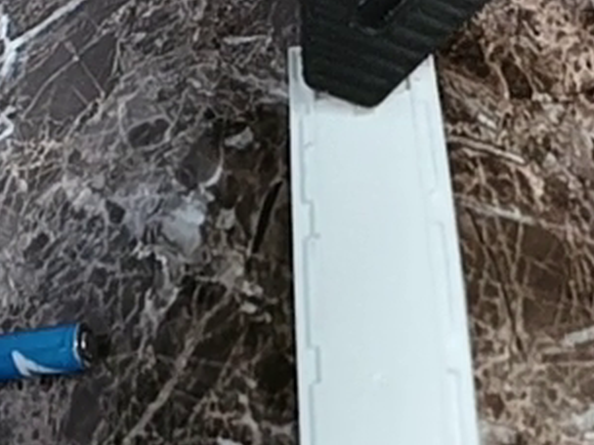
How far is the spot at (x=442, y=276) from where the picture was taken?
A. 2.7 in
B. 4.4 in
B
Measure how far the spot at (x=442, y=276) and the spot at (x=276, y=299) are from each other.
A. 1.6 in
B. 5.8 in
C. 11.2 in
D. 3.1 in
A
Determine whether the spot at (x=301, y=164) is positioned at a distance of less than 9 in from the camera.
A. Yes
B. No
A
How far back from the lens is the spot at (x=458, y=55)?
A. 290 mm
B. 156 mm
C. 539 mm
B
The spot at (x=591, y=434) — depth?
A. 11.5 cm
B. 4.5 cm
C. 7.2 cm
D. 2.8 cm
A
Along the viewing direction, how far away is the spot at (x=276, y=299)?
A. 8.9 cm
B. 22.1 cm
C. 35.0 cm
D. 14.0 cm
D
